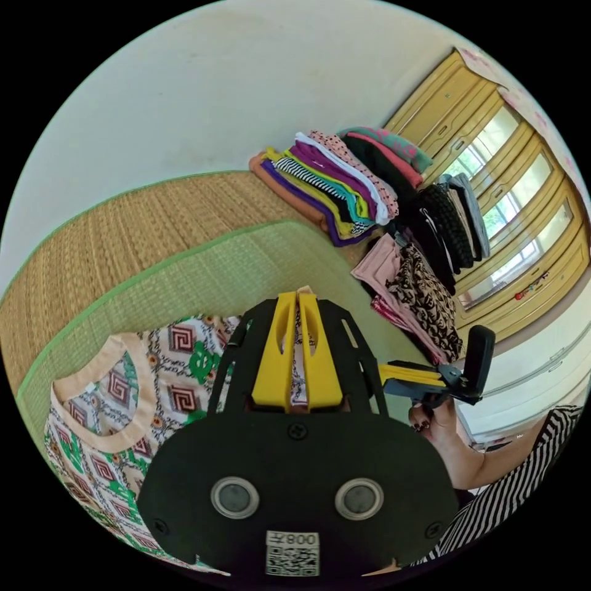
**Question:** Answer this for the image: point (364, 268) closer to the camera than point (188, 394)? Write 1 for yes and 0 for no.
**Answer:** 0

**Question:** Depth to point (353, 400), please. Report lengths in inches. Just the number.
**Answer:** 2.4

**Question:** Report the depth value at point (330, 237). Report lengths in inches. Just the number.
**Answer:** 21.8

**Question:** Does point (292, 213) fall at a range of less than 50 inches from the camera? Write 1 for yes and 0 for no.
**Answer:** 1

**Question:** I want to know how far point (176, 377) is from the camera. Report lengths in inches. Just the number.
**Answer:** 7.5

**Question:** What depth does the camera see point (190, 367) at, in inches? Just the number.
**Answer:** 8.1

